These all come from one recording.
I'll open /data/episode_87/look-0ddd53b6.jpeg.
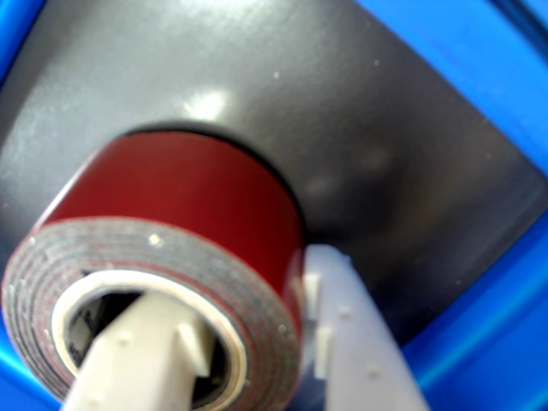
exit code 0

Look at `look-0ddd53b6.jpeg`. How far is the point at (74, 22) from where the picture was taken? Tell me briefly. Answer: Roughly 9.5 centimetres.
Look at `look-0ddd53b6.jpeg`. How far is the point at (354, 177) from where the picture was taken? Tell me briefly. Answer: Somewhere near 10.7 centimetres.
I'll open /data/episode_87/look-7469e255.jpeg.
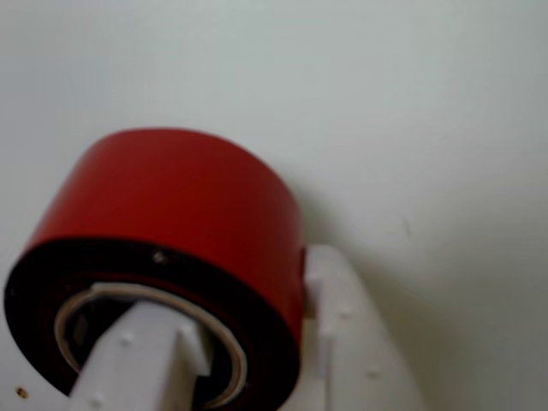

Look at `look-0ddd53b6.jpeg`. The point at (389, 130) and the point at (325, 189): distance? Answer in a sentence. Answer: I get 4.0 centimetres.
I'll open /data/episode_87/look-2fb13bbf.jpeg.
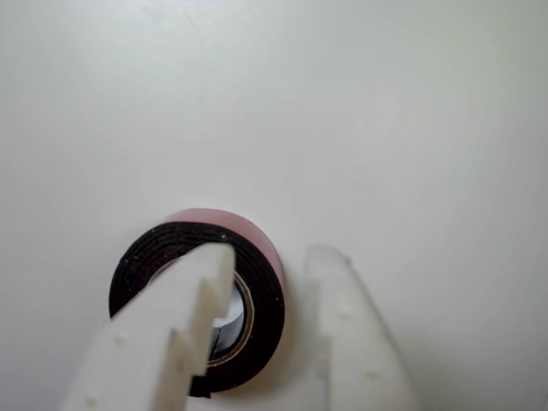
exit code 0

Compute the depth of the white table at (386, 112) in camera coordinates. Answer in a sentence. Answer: It's 14.1 centimetres away.
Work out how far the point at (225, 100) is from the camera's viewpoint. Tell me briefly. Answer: 14.2 centimetres, roughly.
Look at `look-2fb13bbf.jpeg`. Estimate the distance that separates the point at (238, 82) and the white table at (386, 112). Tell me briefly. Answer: Around 10.1 centimetres, point to point.
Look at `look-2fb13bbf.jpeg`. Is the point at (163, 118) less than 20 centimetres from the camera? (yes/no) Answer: yes
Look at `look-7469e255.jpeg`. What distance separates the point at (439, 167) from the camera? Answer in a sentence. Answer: That's 13.5 centimetres.
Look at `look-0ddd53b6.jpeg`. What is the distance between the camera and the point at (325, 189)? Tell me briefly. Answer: Somewhere near 11.0 centimetres.
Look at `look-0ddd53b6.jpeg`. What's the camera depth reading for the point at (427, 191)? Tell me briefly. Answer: About 10.7 centimetres from the camera.
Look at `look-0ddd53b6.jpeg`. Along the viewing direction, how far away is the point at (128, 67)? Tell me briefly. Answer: Somewhere near 10.0 centimetres.
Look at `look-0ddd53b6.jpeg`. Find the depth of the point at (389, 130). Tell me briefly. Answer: Around 10.0 centimetres.
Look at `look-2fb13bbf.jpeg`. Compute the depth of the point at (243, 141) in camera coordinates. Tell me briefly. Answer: Depth: 14.3 centimetres.
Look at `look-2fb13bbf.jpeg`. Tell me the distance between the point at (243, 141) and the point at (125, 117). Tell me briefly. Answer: Just about 8.2 centimetres.
